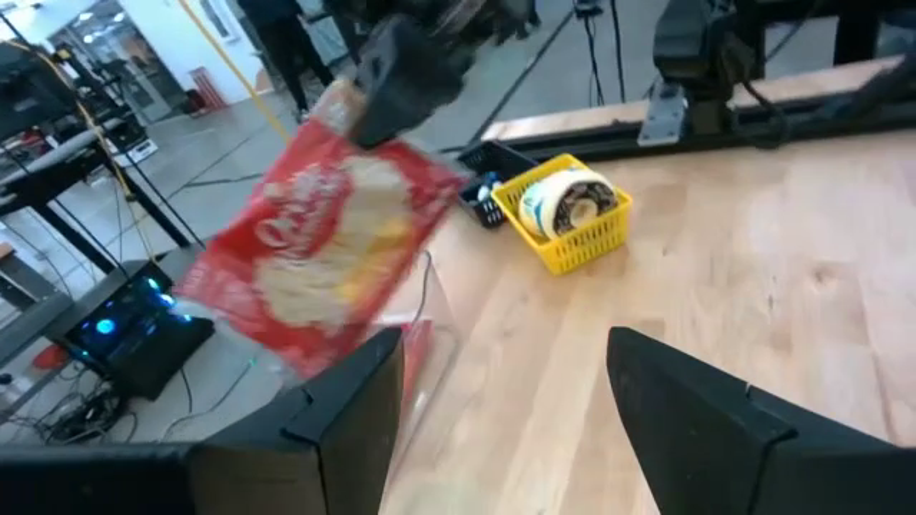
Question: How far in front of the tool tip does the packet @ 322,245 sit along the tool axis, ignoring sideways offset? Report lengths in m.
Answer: 0.178 m along the approach axis.

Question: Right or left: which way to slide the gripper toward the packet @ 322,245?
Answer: Pretty sure it's left.

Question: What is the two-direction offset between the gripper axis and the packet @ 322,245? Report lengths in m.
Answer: It's 0.097 m left and 0.033 m down in the gripper's frame.

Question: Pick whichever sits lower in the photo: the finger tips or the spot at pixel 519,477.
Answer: In the photo, the spot at pixel 519,477 appears lower than the finger tips.

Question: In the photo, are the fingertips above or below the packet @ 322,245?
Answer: The fingertips appear below the packet @ 322,245 in the photo.

